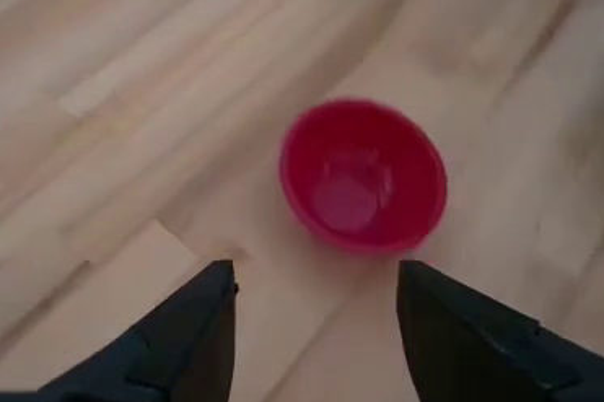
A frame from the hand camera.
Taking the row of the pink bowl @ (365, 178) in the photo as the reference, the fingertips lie below it.
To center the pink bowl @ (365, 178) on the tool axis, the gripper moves 2 inches to the right and 3 inches down.
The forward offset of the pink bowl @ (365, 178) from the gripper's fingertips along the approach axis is 11 inches.
